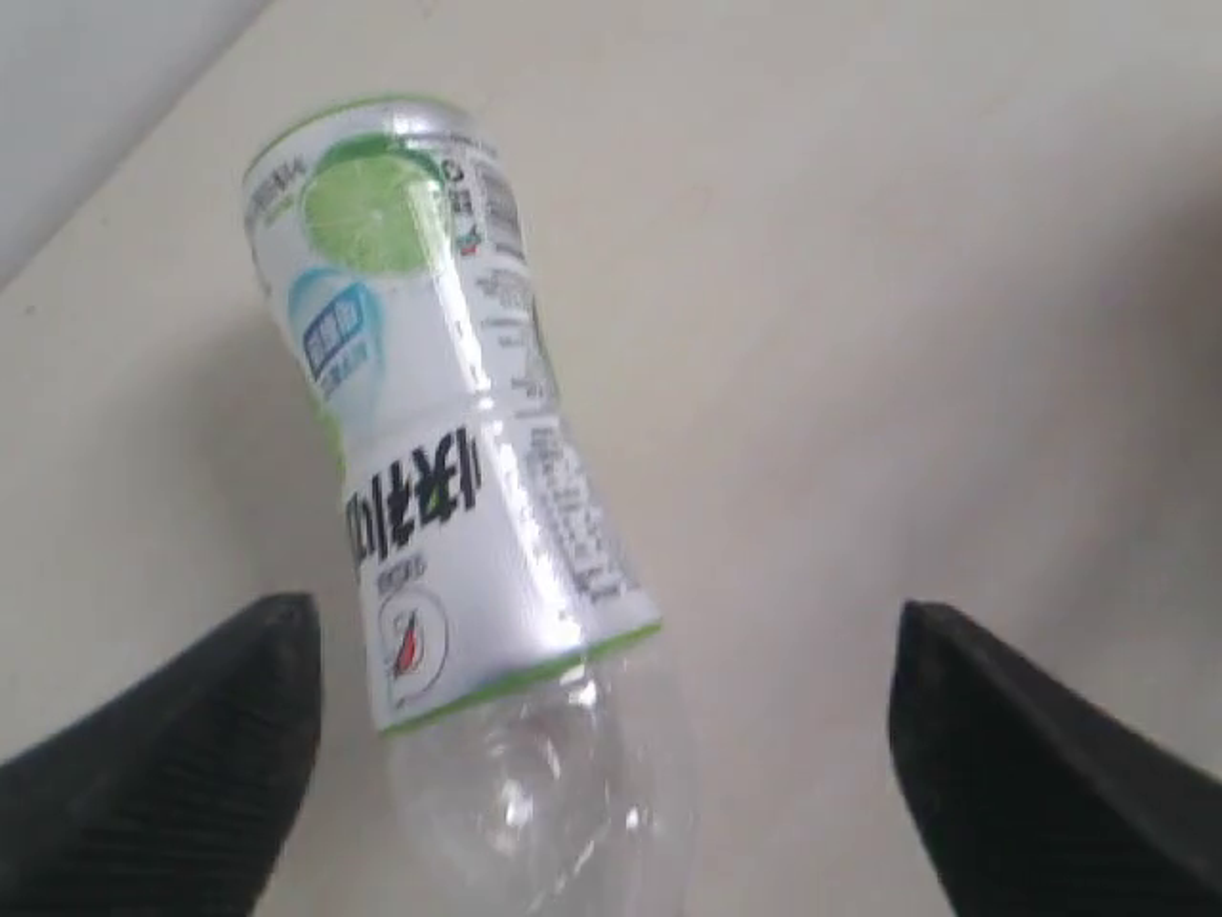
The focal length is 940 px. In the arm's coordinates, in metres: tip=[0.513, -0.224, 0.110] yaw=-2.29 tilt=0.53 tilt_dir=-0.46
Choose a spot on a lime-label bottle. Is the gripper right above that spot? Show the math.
Lime-label bottle: pixel (468, 537)
Where the gripper would land: (689, 612)
Error right in the image ≈ -0.042 m
Error up in the image ≈ 0.018 m
Image right, in the arm's axes = (cos(yaw), sin(yaw)) = (cos(-2.29), sin(-2.29)) = (-0.659, -0.752)
Image up, in the arm's axes = (-sin(yaw), cos(yaw)) = (0.752, -0.659)
Move = error right × image right + error up × image up = -0.042 × (-0.659, -0.752) + 0.018 × (0.752, -0.659) = (0.041, 0.020) m
Target = tip + move = (0.513, -0.224) + (0.041, 0.020) = (0.554, -0.204) m
Distance to move = √(0.041² + 0.020²) = 0.046 m
Lined up (within 0.02 m)? 0.046 ≥ 0.02, so no
